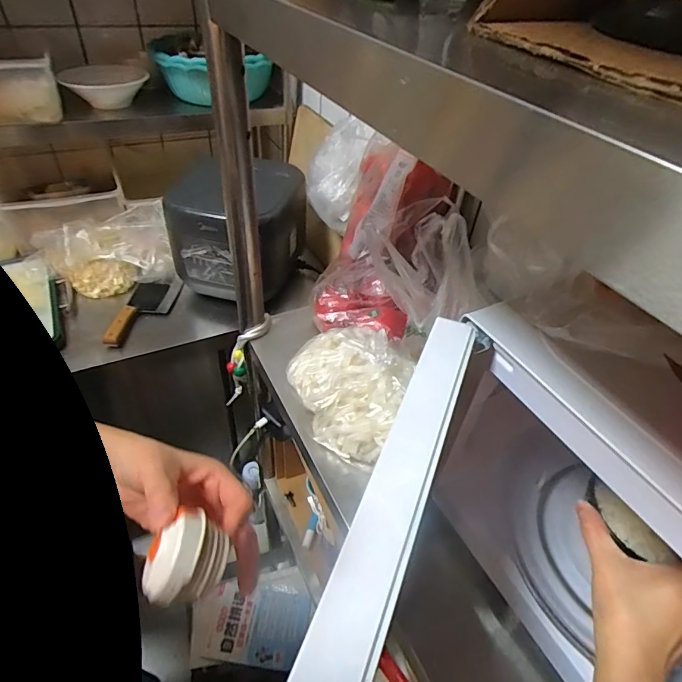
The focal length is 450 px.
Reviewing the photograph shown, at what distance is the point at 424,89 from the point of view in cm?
19.5

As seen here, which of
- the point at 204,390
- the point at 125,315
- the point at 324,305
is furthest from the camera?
the point at 204,390

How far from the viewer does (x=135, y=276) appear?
3.374 ft

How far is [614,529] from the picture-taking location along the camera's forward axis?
364 mm

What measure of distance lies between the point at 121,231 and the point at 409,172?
29.02 inches

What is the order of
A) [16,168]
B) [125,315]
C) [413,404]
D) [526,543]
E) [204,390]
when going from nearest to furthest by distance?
[413,404], [526,543], [125,315], [204,390], [16,168]

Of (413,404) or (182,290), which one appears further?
(182,290)

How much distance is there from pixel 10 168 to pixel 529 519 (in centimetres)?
148.8

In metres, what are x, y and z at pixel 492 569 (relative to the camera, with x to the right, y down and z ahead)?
(0.137, 0.207, 0.409)

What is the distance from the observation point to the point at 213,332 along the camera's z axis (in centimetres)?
95.3

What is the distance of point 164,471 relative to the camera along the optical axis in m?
0.316

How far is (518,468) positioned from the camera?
47.1 cm

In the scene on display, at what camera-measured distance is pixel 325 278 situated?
0.665m

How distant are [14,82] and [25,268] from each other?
383mm

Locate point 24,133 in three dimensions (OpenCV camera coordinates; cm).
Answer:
(-68.8, -45.1, 97.8)

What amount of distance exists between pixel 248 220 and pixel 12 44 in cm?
103.4

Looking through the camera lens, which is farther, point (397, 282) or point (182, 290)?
point (182, 290)

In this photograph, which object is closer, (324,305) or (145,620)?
(324,305)

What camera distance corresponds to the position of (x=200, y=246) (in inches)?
35.24

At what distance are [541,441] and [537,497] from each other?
6.5 centimetres

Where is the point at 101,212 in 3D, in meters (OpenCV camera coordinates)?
(-0.583, -0.312, 1.097)

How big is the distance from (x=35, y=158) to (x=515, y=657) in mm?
1541

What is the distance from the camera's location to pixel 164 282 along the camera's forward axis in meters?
1.051
